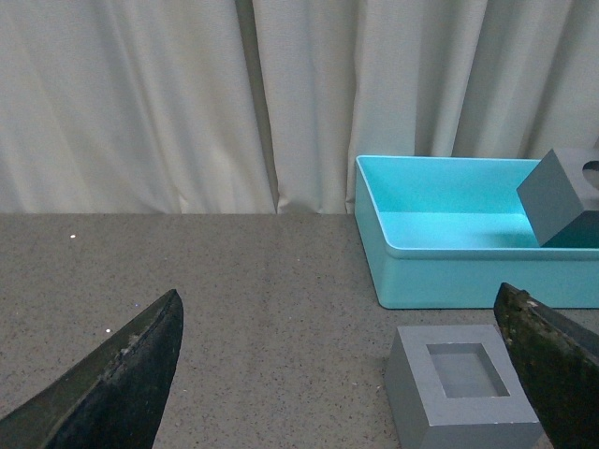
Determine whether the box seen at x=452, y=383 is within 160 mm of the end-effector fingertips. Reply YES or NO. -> NO
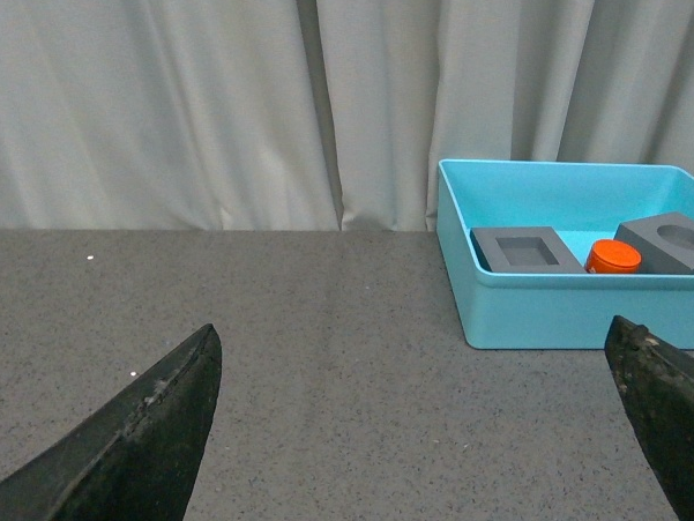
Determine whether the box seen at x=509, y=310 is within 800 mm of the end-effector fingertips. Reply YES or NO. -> YES
